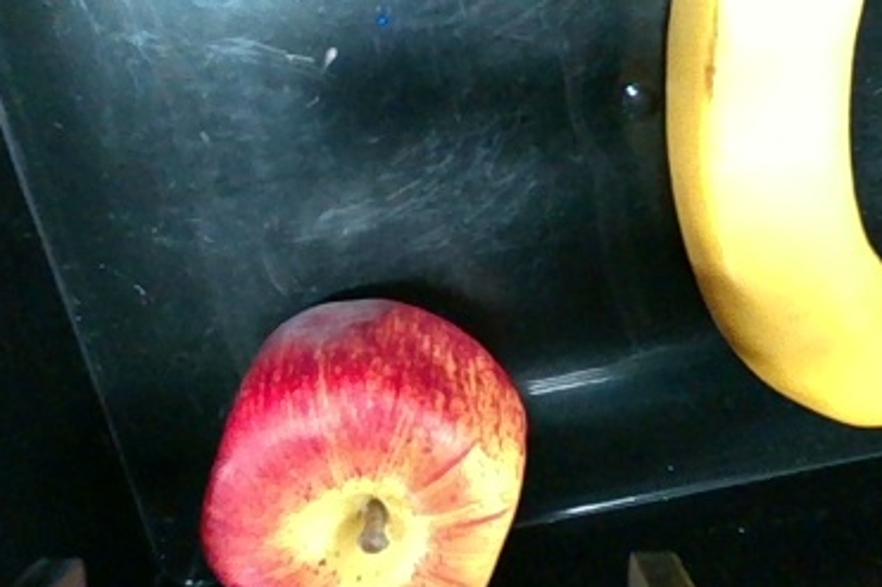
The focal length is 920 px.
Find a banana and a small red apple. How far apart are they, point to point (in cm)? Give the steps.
Banana: pixel (795, 77), depth ~ 18.4 cm
Small red apple: pixel (367, 476), depth ~ 17.9 cm
Difference in the image plane ~ 11.6 cm
Depth difference = 18.4 - 17.9 = 0.5 cm
Distance = sqrt(difference in the image plane**2 + depth difference**2) = sqrt(11.6**2 + 0.5**2) = 11.6 cm
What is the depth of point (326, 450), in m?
0.176
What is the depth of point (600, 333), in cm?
23.9
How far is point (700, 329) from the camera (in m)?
0.239
